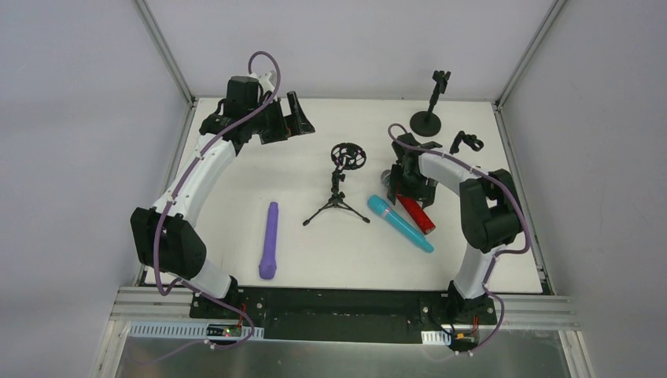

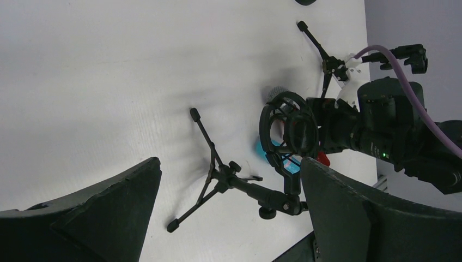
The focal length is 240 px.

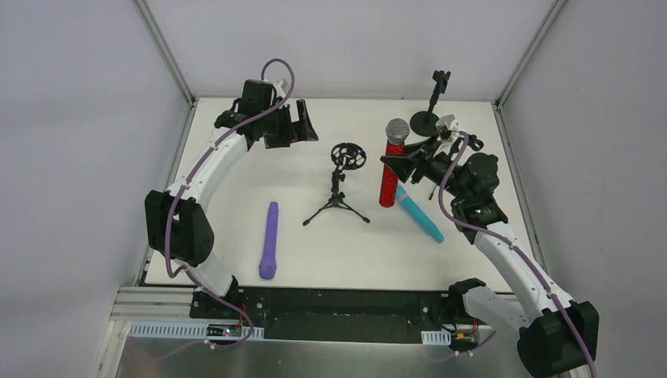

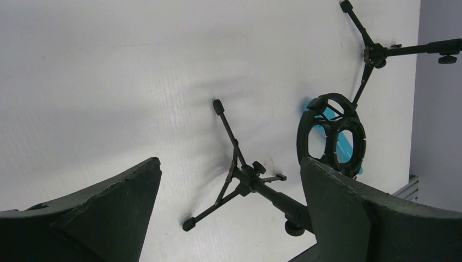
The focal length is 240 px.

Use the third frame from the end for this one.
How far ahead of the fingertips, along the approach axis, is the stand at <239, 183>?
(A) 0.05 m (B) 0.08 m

B

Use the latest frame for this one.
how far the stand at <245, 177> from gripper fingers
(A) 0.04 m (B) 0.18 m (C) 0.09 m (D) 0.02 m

B

